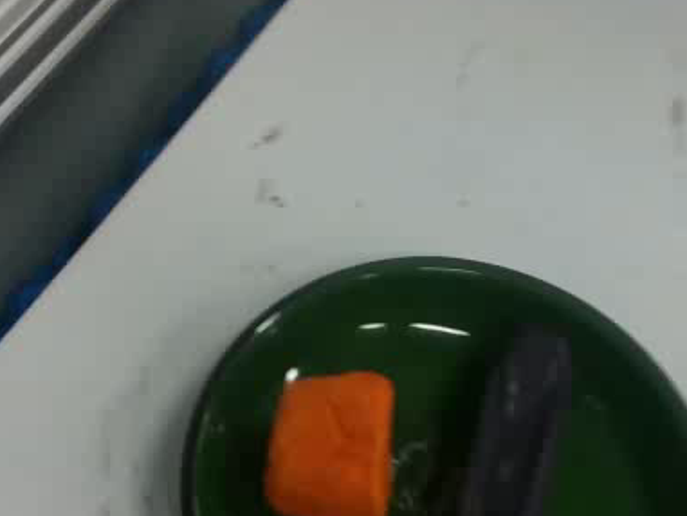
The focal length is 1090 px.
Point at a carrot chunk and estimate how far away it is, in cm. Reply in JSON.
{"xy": [334, 448], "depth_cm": 43.0}
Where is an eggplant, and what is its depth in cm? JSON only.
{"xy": [503, 502], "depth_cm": 43.9}
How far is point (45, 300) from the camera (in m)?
0.514
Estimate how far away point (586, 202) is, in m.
0.569
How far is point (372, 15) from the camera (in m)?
0.621
